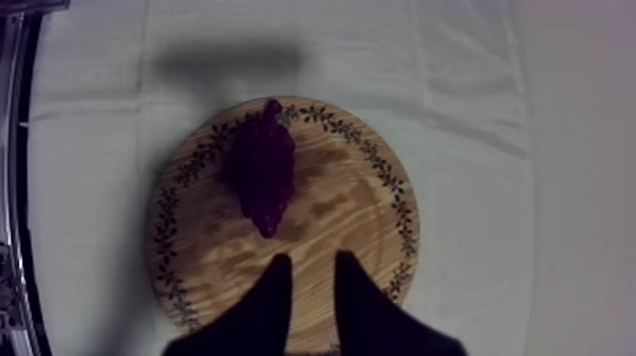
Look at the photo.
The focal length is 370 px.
Before I go further, how long is the grapes at pixel (263, 175)? Measure in mm. Tell me briefly. -> Estimated 113 mm.
Which is more close to camera, the grapes at pixel (263, 175) or the board at pixel (350, 218)? Tell me briefly. -> The grapes sits closer.
Estimate, in the real 3D scene, the distance from the board at pixel (350, 218) to the grapes at pixel (263, 175). Measure in mm. Tell me briefly. -> Approximately 124 mm.
